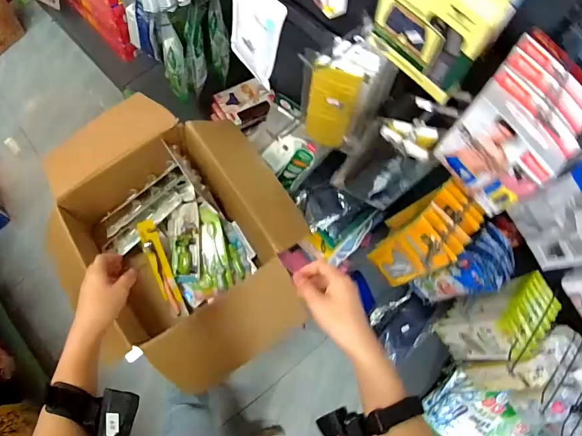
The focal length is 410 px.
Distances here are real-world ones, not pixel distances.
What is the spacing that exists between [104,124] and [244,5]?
0.42 metres

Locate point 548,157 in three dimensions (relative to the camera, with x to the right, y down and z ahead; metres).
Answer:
(0.318, -0.059, 0.424)

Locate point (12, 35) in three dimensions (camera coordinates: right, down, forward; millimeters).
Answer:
(-1227, -814, 1390)

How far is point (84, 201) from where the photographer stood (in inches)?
30.58

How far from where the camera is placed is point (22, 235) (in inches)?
47.11

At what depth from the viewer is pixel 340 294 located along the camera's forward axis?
1.421 feet

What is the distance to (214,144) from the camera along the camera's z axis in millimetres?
842

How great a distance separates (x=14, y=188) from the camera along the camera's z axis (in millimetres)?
1352

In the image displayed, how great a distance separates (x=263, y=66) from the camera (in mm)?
709

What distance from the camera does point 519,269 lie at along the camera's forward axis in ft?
2.65

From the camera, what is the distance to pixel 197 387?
73.1cm

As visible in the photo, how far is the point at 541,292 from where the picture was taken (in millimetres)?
707

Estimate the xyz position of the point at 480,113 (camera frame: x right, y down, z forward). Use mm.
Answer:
(243, -121, 465)
